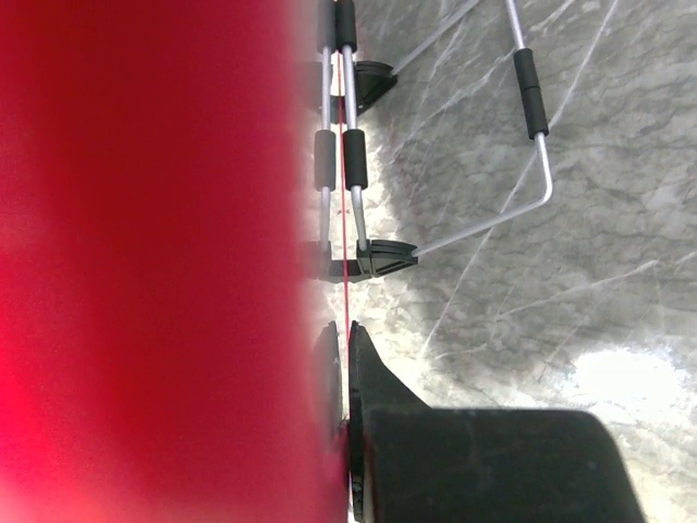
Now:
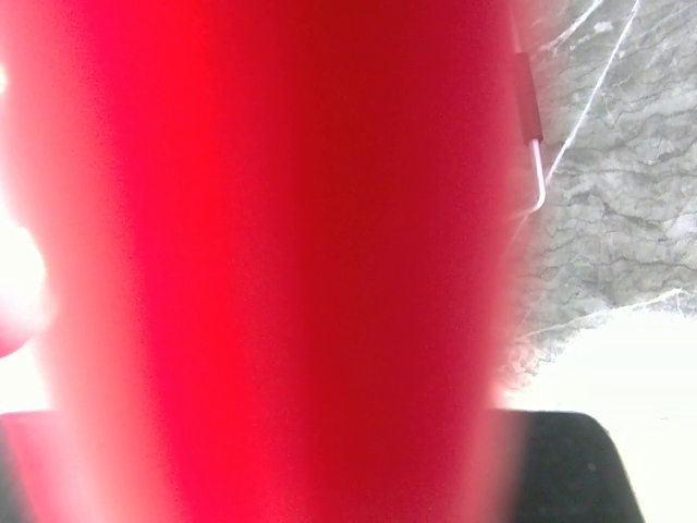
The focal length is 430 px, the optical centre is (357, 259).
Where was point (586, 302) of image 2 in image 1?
[567, 277]
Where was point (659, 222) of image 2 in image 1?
[639, 195]
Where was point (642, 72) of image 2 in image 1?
[626, 48]
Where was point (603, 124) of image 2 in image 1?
[589, 101]
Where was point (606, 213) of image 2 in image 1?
[588, 187]
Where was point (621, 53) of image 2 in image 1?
[607, 31]
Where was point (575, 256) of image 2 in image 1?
[558, 232]
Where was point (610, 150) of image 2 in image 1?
[594, 126]
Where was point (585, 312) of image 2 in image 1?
[565, 287]
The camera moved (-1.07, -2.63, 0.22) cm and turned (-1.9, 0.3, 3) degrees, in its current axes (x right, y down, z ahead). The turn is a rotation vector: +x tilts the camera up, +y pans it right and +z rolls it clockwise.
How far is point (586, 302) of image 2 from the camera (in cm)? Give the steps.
Match in image 1: (567, 277)
Lens distortion: small
Corrected for the turn = (567, 277) rotated by (1.9, -0.3, -3) degrees = (564, 252)
Parallax in y = 252 - 302 = -50 px
Pixels from centre = 252 - 259 = -7 px
Depth = (focal length × move down - pixels from centre × move ahead) / parallax = (430 × (-2.63) - (-7) × 0.22) / (-50) = (-1130.9 - (-1.54)) / (-50) = -1129.36 / (-50) = 22.6 cm
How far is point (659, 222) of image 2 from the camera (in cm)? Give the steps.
Match in image 1: (639, 195)
Lens distortion: small
Corrected for the turn = (639, 195) rotated by (1.9, -0.3, -3) degrees = (633, 166)
Parallax in y = 166 - 222 = -56 px
Pixels from centre = 166 - 259 = -93 px
Depth = (focal length × move down - pixels from centre × move ahead) / parallax = (430 × (-2.63) - (-93) × 0.22) / (-56) = (-1130.9 - (-20.46)) / (-56) = -1110.44 / (-56) = 19.8 cm
